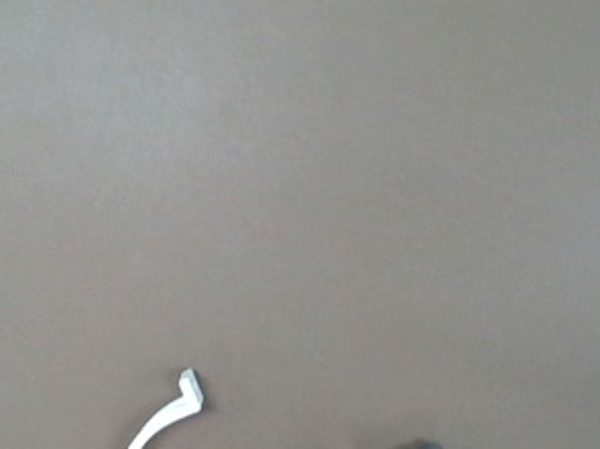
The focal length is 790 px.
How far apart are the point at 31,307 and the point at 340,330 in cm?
23.0

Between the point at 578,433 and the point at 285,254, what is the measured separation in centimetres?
23.9

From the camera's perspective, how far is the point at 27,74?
0.571 metres

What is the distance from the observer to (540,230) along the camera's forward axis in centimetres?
55.3

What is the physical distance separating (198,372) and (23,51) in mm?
265

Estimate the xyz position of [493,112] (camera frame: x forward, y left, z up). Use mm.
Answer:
(554, -127, 72)

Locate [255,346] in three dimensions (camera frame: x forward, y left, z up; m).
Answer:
(0.565, 0.033, -0.089)

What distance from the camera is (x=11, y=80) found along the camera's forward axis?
572 millimetres

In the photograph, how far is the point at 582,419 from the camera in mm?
553

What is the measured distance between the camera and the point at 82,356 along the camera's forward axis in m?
0.572

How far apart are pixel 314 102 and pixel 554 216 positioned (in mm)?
179

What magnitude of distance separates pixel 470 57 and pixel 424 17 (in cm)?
4.1

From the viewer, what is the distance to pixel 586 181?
552 millimetres

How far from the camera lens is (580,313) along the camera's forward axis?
552 millimetres

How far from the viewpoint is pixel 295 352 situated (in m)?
0.563

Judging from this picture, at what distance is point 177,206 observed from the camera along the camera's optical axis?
56.7cm

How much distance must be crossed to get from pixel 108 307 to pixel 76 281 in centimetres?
3.1

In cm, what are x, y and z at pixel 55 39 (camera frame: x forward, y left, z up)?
(57.0, 17.5, 13.1)
